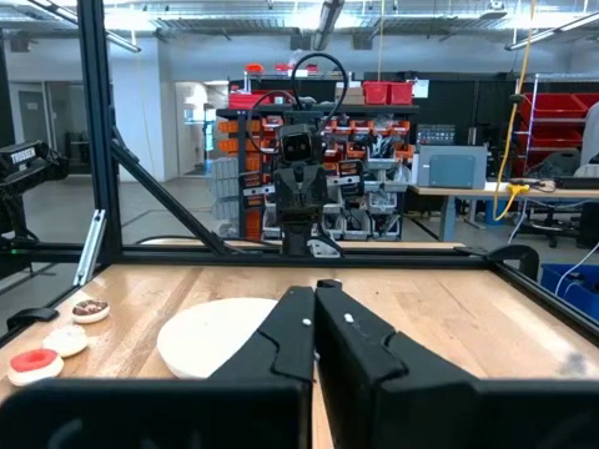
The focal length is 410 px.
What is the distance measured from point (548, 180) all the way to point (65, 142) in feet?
15.119

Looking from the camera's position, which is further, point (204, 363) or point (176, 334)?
point (176, 334)

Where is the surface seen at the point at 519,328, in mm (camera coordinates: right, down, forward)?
(283, 135, 538)

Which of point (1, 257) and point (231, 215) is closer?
point (1, 257)

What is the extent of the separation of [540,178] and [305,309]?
2.658 meters

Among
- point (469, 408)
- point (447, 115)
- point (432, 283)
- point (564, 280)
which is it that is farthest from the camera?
point (447, 115)

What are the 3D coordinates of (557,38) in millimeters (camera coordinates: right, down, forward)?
(2801, -2036, 4572)

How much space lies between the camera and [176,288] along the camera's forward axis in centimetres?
62.4

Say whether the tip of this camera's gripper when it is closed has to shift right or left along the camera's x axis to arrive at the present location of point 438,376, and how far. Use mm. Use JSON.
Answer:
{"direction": "right", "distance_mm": 17}

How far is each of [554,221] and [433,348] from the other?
3.783m

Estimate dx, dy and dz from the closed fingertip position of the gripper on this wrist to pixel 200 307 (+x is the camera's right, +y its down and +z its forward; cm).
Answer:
(-13.6, 9.1, 41.9)

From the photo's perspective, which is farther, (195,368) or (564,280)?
(564,280)

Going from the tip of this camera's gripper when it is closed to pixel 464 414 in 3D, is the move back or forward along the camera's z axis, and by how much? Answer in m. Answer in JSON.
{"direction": "back", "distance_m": 0.071}

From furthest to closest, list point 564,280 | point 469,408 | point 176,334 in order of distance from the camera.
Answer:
1. point 564,280
2. point 176,334
3. point 469,408

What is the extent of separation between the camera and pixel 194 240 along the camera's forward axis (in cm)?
82.9

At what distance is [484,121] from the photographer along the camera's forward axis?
3.896m

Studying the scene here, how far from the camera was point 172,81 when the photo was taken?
464.4cm

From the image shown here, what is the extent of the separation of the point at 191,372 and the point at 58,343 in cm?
17.2

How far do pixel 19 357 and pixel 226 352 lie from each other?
21.2 cm

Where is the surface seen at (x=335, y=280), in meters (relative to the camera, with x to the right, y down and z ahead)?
(0.058, 0.093, 0.685)

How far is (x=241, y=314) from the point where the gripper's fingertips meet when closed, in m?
0.428

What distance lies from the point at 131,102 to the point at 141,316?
4.658m

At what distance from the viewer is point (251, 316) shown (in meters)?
0.519

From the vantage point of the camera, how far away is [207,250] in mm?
768

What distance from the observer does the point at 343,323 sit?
0.080 m

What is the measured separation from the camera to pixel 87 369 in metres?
0.404

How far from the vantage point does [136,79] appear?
14.954 feet
